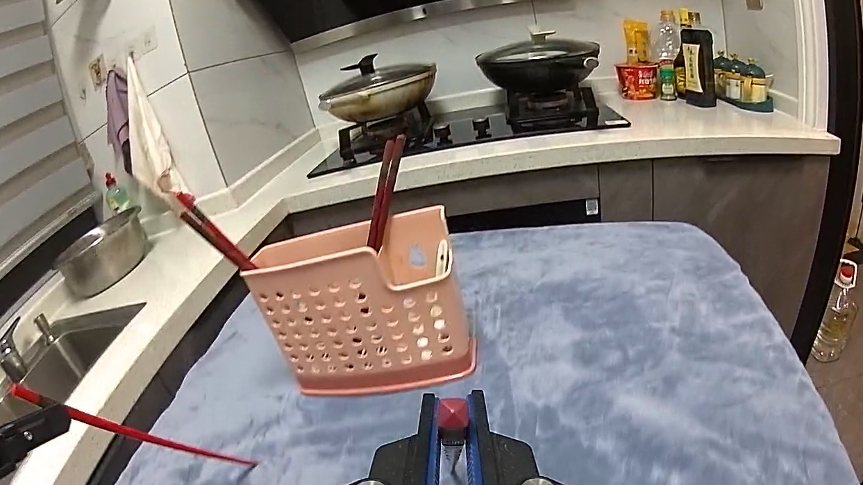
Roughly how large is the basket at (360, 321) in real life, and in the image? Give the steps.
True size: about 16.1 cm
Edges: (339, 228), (377, 393)
Size in the image = sqrt((377 - 339)^2 + (393 - 228)^2) = 169 px
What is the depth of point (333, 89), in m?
1.01
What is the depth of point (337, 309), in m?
0.36
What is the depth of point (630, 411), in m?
0.31
